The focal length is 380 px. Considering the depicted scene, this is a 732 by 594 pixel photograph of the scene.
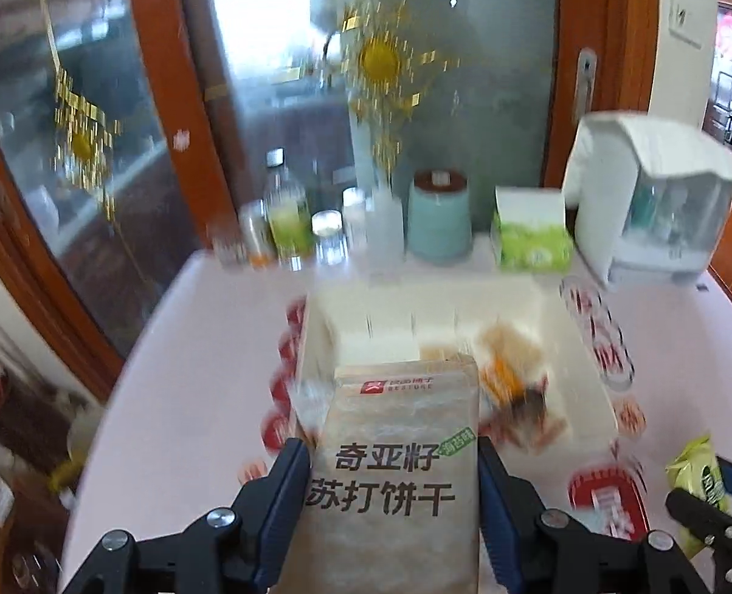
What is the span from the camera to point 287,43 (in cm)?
50.1

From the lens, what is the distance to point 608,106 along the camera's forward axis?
1.636 feet

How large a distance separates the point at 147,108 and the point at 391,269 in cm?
58.6

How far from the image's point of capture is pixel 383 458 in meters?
0.11

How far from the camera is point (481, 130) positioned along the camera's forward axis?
595 mm

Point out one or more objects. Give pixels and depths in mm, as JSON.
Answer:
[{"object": "cream snack box", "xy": [573, 361], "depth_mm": 383}, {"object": "beige cracker packet", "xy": [385, 518], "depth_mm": 90}, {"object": "pink worktop", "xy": [184, 379], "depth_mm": 497}]

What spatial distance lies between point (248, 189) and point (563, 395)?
2.085ft

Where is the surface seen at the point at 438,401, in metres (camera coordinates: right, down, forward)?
(0.025, 0.035, 0.122)

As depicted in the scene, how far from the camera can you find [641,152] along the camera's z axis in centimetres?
37.0

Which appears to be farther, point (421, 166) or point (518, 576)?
point (421, 166)

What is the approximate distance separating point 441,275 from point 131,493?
22.31 inches

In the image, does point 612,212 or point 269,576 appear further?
point 612,212

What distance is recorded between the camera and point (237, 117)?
23.11 inches

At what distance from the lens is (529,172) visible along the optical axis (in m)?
0.64

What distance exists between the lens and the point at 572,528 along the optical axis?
6.1cm

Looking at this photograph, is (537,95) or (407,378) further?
(537,95)

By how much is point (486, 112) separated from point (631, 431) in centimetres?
54.4

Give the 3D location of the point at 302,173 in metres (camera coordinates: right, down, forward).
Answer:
(-0.117, -0.230, 0.661)
